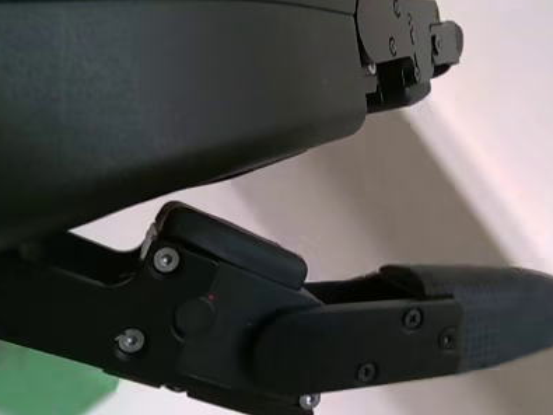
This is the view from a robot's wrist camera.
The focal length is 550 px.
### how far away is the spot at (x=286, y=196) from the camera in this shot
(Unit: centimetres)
56.8

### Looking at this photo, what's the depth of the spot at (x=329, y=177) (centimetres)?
55.6

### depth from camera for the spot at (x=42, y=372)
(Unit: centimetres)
22.6

